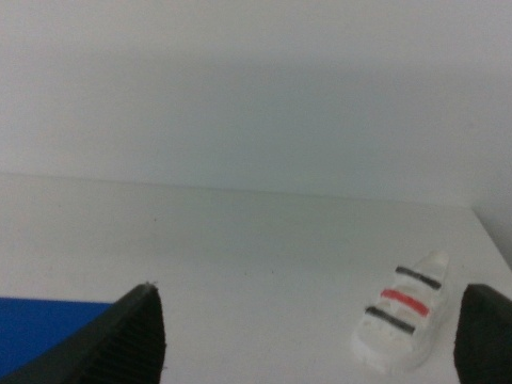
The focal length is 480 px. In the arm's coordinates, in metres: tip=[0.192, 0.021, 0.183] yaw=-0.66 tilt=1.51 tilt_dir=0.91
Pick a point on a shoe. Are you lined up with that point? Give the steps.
Shoe: pixel (403, 314)
Where the gripper would land if it went straight down: below the picture
Offset right in the picture ≈ 0.100 m
Offset up in the picture ≈ 0.220 m
Picture right, in the arm's axes = (cos(yaw), sin(yaw)) = (cos(-0.66), sin(-0.66)) = (0.790, -0.613)
Picture up, in the arm's axes = (-sin(yaw), cos(yaw)) = (0.613, 0.790)
Move = offset right · picture right + offset up · picture up = 0.100 · (0.790, -0.613) + 0.220 · (0.613, 0.790) = (0.214, 0.113) m
Target = tip + move = (0.192, 0.021) + (0.214, 0.113) = (0.406, 0.134) m
Distance to move = √(0.214² + 0.113²) = 0.242 m
Lined up (within 0.02 m)? 0.242 ≥ 0.02, so no
